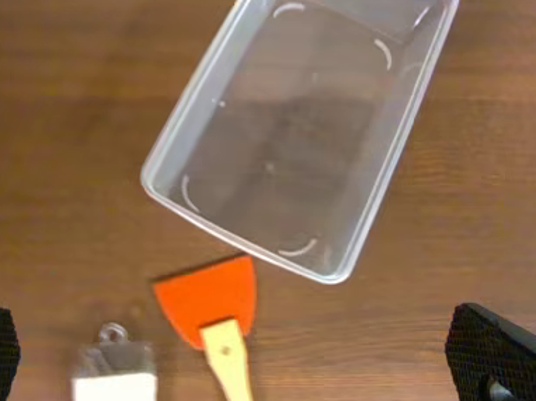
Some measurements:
Do you know how far the fingertips are from the spatula located at (x=208, y=296)?
[A] 62.0 centimeters
[B] 35.6 centimeters
[C] 108.1 centimeters
[B] 35.6 centimeters
The container located at (x=270, y=166): nearer than 80 centimeters to the end effector's fingertips?
[A] Yes
[B] No
[A] Yes
Is the pale wooden handle located at (x=223, y=341) less than 56 centimeters from the gripper's fingertips?
[A] Yes
[B] No
[A] Yes
